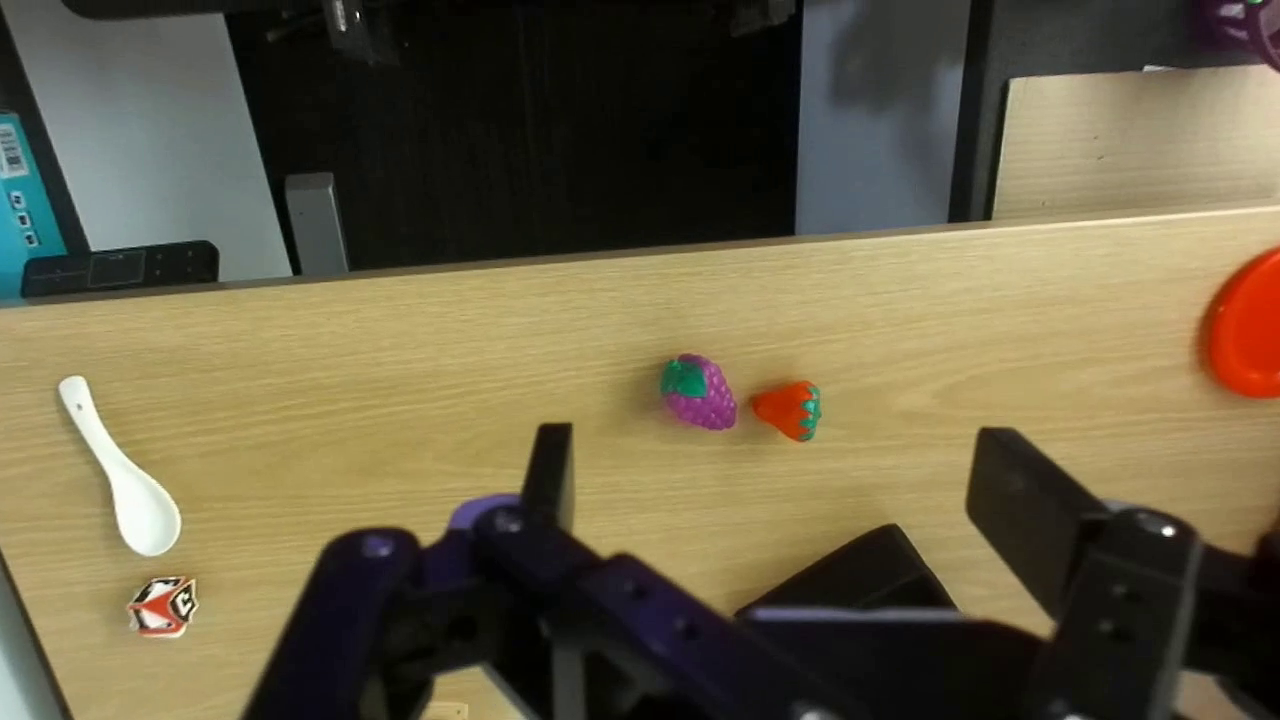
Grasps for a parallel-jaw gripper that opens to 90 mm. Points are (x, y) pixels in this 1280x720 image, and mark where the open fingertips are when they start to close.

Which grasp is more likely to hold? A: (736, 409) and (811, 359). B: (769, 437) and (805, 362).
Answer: B

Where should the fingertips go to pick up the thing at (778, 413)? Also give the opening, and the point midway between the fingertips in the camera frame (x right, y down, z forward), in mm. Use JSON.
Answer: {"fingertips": [[749, 425], [821, 374]], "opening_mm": 69, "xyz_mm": [114, 28, 575]}

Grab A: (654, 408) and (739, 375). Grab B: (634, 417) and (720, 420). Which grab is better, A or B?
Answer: A

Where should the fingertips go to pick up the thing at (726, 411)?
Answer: [[658, 410], [735, 372]]

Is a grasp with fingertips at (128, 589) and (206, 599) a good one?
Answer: Yes

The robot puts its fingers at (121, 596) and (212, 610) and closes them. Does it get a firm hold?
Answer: Yes

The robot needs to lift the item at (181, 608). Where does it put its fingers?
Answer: [[131, 579], [210, 617]]

